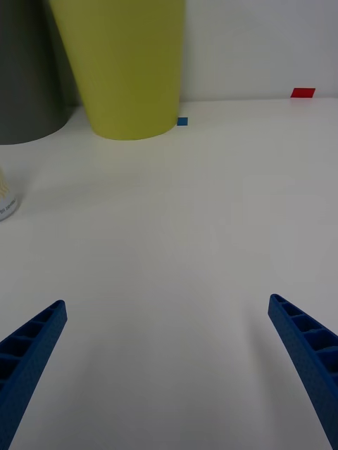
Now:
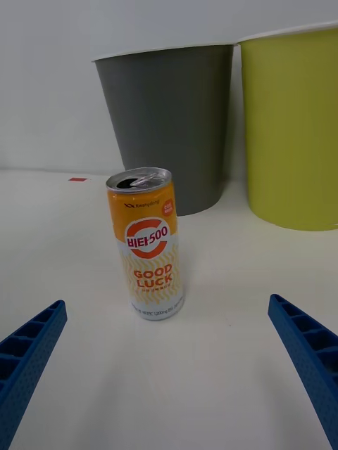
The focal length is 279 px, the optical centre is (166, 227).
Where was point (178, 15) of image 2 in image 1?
out of view
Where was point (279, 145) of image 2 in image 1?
[89, 63]
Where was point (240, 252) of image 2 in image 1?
[74, 163]
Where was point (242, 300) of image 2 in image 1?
[68, 196]
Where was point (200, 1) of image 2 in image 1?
out of view
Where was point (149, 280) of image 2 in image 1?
out of view
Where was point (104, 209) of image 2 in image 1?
out of view
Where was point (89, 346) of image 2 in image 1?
out of view
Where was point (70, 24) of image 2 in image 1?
out of view
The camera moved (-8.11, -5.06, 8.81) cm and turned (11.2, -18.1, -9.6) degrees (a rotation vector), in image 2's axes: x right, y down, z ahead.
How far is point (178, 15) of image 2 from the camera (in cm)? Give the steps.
In image 1: out of view, so can't triangulate
Depth ≈ 45.4 cm
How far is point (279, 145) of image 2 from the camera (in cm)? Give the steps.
In image 1: (89, 63)
Lens distortion: small
Corrected for the turn = (89, 63) rotated by (-11.2, 18.1, 9.6) degrees = (202, 130)
Shift in x = 202 - 279 = -77 px
Pixels from centre = 202 - 166 = 36 px
Depth = (focal length × move right - pixels from centre × move ahead) / shift = (279 × (-8.11) - 36 × 8.81) / (-77) = (-2262.69 - 317.16) / (-77) = -2579.85 / (-77) = 33.5 cm
